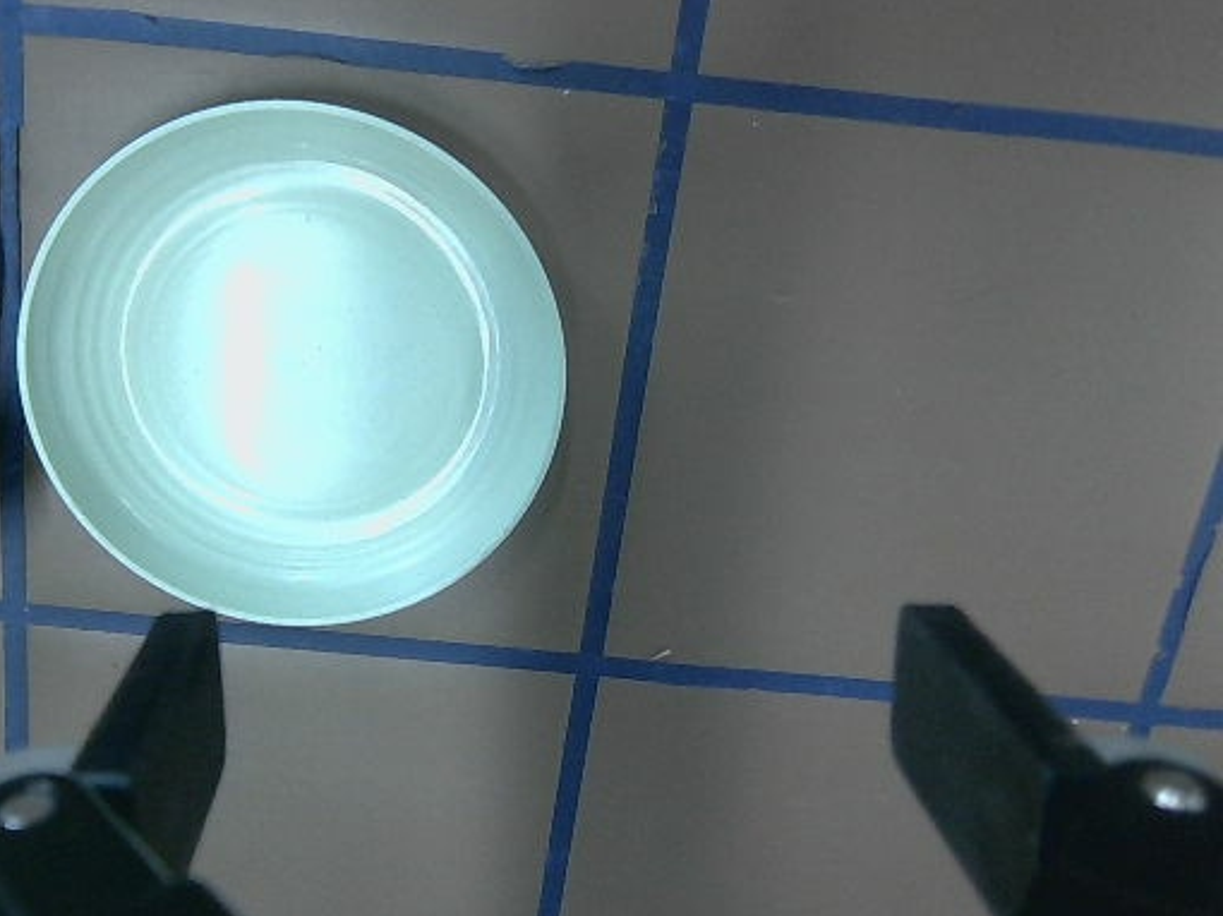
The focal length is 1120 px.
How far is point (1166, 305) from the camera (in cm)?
42.4
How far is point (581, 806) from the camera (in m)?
0.492
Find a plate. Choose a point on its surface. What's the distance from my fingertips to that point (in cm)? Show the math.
Where the fingertips would meet: at (555, 630), depth ≈ 15.9 cm
Plate: at (293, 360), depth ≈ 42.3 cm
Ahead = object depth - fingertip depth = 42.3 - 15.9 = 26.4 cm
Right of the fingertips ≈ -8.0 cm
Down from the fingertips ≈ -3.8 cm
Total distance = √(ahead² + right² + down²) = √(26.4² + (-8.0)² + (-3.8)²) = 27.8 cm
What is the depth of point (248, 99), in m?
0.402
